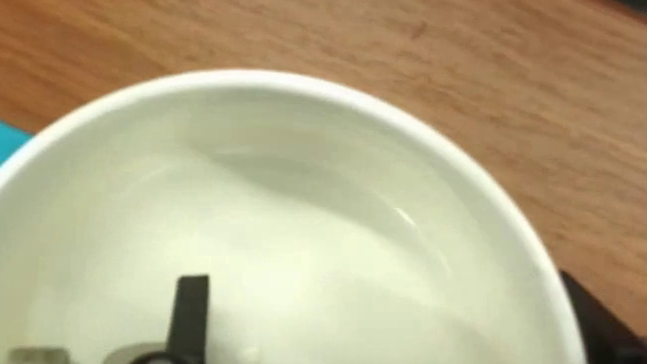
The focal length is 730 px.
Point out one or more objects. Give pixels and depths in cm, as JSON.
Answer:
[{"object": "pot", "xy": [287, 202], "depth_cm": 18.1}]

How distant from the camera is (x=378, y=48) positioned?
0.656 ft

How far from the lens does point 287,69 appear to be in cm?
20.0

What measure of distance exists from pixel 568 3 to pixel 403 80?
46 mm

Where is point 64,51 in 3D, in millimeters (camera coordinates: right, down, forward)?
(-72, -36, 199)

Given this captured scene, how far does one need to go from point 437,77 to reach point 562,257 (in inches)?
2.27

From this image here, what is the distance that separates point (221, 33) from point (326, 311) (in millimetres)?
80

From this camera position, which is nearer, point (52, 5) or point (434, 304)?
point (434, 304)

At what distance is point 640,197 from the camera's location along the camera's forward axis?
198 millimetres

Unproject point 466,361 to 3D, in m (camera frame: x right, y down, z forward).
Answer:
(0.034, 0.043, 0.175)

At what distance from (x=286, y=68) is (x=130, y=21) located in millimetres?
45

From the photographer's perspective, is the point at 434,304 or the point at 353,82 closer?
the point at 434,304

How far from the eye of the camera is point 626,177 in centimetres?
19.9

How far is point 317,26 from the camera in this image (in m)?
0.200

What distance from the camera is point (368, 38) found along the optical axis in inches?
7.88

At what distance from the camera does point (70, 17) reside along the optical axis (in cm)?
20.0

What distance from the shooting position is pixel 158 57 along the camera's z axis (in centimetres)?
20.0
